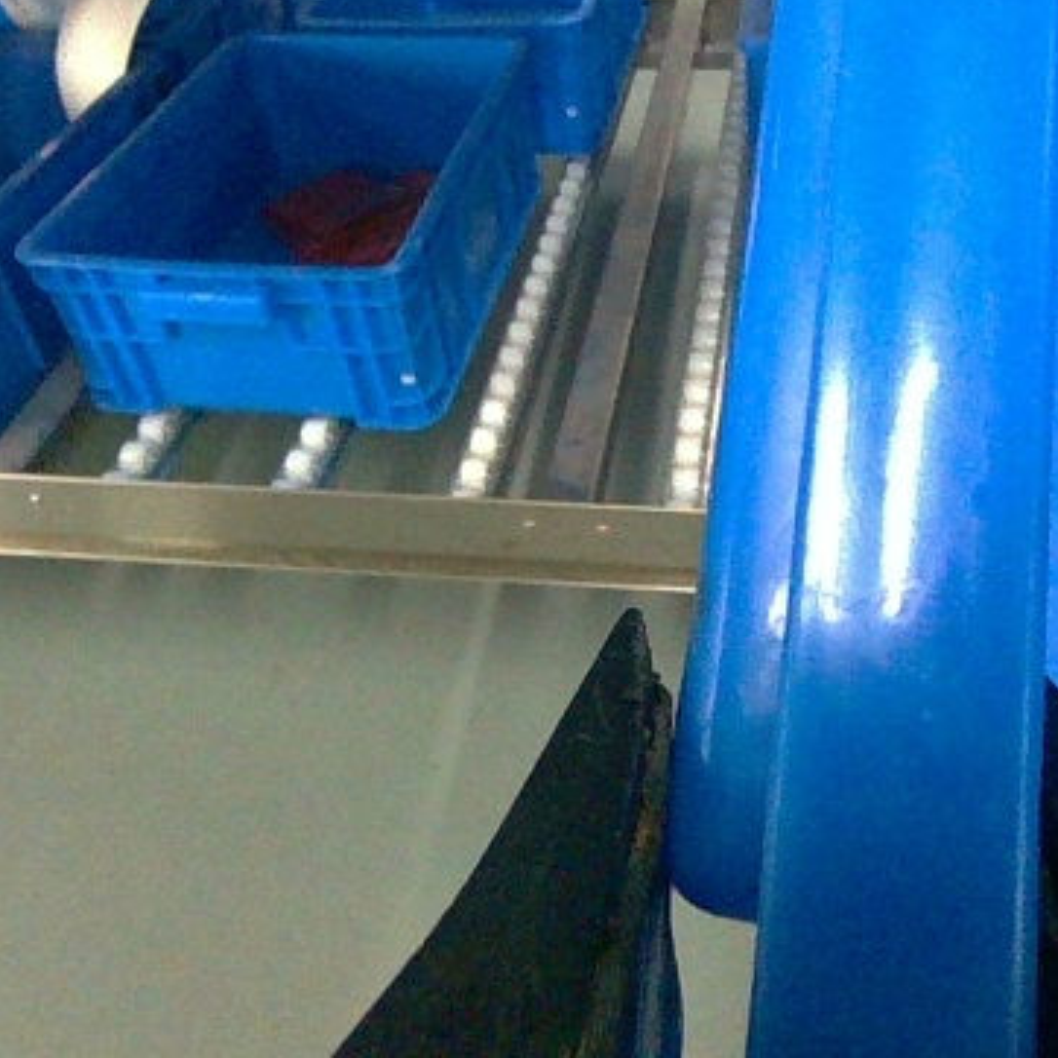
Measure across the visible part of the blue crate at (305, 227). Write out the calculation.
True span ≈ 39.4 cm
Endpoints: (52, 216), (519, 237)
Apparent span = √((519 - 52)² + (237 - 216)²) = 467 px
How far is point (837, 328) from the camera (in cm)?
7.8
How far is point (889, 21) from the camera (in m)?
0.08
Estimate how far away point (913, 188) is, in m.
0.08
